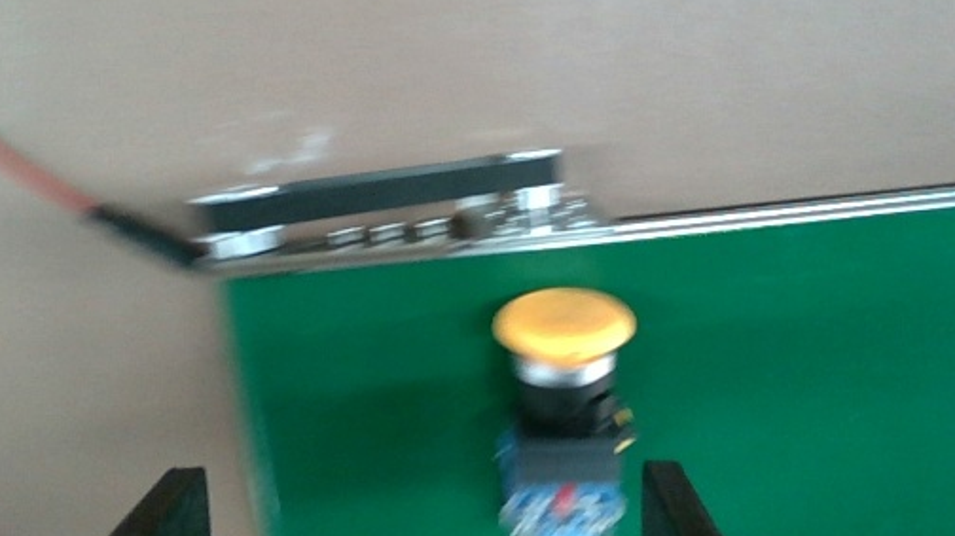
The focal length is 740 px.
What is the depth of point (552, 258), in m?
0.24
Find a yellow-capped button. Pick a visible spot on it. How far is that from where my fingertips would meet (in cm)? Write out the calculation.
Where the fingertips would meet: pixel (429, 480), depth ~ 16.4 cm
Yellow-capped button: pixel (565, 326), depth ~ 23.3 cm
Ahead = object depth - fingertip depth = 23.3 - 16.4 = 6.9 cm
Right of the fingertips ~ 3.9 cm
Down from the fingertips ~ -2.3 cm
Distance = sqrt(ahead**2 + right**2 + down**2) = sqrt(6.9**2 + 3.9**2 + (-2.3)**2) = 8.3 cm
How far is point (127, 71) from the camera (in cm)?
28.9
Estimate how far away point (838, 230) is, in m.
0.24
